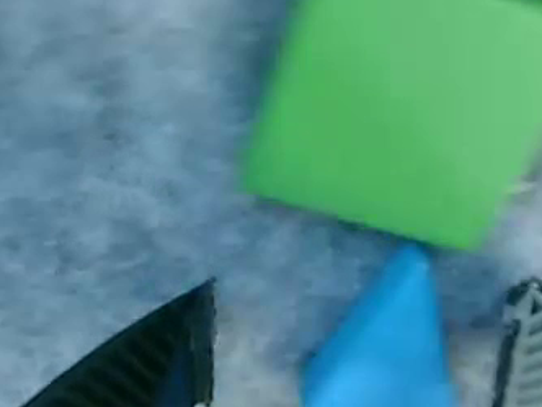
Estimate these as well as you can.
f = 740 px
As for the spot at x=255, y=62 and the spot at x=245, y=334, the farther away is the spot at x=245, y=334.
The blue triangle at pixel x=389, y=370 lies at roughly 119 millimeters from the camera.
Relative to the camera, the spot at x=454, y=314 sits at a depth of 123 millimeters.
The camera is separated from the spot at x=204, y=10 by 98 millimeters.
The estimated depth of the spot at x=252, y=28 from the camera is 100 millimeters.
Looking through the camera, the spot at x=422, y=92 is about 93 millimeters away.
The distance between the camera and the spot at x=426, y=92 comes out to 93 millimeters.
